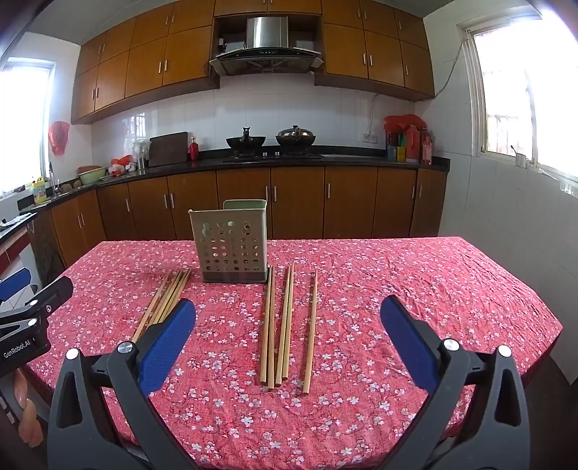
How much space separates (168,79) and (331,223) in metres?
1.795

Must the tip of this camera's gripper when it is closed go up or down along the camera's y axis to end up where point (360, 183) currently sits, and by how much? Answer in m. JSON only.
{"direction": "up", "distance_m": 0.419}

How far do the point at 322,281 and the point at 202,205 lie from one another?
4.405ft

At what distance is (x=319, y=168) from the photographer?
150.9 centimetres

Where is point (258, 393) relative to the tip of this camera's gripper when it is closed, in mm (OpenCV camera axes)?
(-35, 142, 73)

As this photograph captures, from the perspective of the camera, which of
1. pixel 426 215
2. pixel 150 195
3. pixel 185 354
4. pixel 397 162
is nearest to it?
pixel 185 354

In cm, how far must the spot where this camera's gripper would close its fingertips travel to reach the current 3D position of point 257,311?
23.0

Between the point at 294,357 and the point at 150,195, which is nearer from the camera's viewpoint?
the point at 294,357

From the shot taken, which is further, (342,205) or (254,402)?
(342,205)

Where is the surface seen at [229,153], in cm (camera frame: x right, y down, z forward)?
(-54.9, -74.7, 191.6)

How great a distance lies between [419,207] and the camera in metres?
1.680

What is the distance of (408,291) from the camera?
0.367 metres

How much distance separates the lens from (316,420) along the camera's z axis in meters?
0.171

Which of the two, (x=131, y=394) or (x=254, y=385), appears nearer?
(x=131, y=394)

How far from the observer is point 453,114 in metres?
1.337

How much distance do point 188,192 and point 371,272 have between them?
143.0cm

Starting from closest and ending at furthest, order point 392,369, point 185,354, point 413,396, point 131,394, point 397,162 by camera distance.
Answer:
point 131,394 < point 413,396 < point 392,369 < point 185,354 < point 397,162

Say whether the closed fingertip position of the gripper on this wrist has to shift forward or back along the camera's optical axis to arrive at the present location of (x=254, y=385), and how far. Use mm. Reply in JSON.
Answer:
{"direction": "forward", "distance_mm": 84}

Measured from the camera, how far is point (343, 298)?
365 mm

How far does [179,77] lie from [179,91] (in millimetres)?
277

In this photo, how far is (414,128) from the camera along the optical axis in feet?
5.290

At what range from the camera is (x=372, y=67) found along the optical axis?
4.582 feet

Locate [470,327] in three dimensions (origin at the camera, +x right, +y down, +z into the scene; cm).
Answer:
(30.1, 15.3, 25.5)

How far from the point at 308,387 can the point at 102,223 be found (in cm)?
212.0

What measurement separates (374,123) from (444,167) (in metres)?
0.819

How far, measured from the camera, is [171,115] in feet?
5.678

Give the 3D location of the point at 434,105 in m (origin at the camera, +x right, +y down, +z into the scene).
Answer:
(1.421, -1.270, 1.561)
